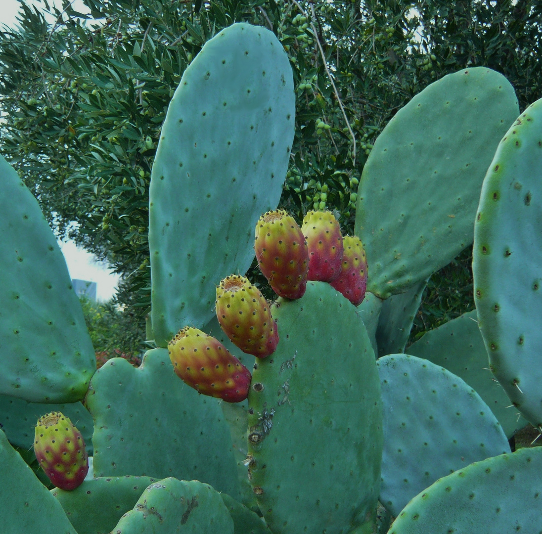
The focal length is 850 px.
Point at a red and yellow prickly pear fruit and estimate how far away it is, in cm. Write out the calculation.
Pixel: (282, 253)
Edge pixels: (271, 212), (293, 297)
Size in the image = √((293 - 271)² + (297 - 212)²) = 88 px
True size ≈ 7.8 cm
Depth = focal length · true size / size in the image = 850 · 7.8 / 88 = 75.3 cm
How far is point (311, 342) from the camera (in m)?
0.793
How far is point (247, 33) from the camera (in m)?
0.995
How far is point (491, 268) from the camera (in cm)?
71.7
